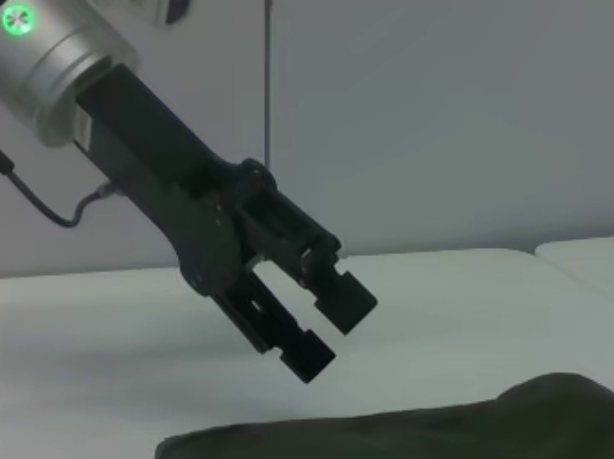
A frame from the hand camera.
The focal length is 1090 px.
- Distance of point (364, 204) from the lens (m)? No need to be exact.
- It's about 0.83 m away.
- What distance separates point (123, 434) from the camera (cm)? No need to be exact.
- Close to 53 cm.
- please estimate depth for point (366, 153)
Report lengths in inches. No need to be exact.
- Looks like 32 in.
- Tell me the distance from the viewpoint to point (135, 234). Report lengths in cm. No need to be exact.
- 79 cm from the camera.
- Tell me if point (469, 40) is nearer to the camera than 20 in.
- No.
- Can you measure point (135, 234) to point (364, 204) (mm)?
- Roughly 175 mm.
